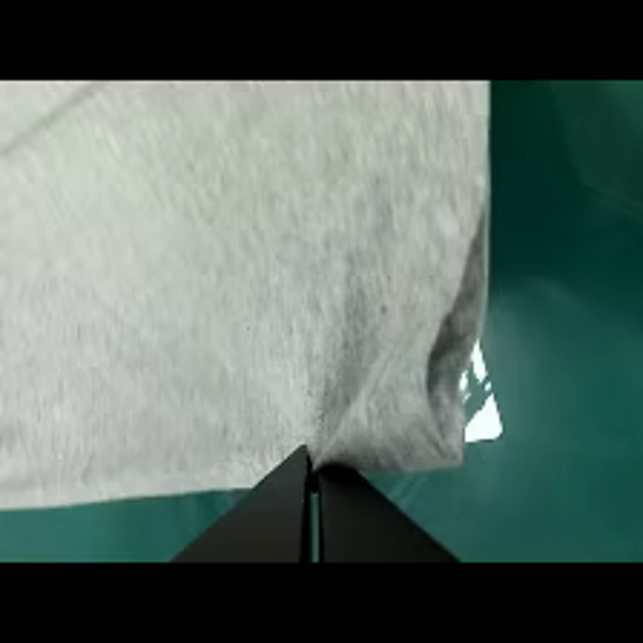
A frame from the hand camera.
Pixel [377, 541]: less than 29 cm from camera? (yes/no)
Answer: Yes.
Say which is more distant from the camera: pixel [348, 538] or pixel [297, 469].
Answer: Ranking pixel [348, 538] and pixel [297, 469] by depth, the farther comes out as pixel [297, 469].
i need the depth for pixel [331, 486]
A rough figure will do.
Answer: In this image, the depth of pixel [331, 486] is roughly 16 cm.
Now find how far pixel [331, 486] is from pixel [348, 538]. A rough figure will do.
Answer: A string stretched from pixel [348, 538] to pixel [331, 486] would measure 3 cm.
Can you estimate how far pixel [297, 469] is from pixel [377, 541]? A rough figure will do.
Answer: Measured in 3D, the distance from pixel [377, 541] to pixel [297, 469] is 4 cm.
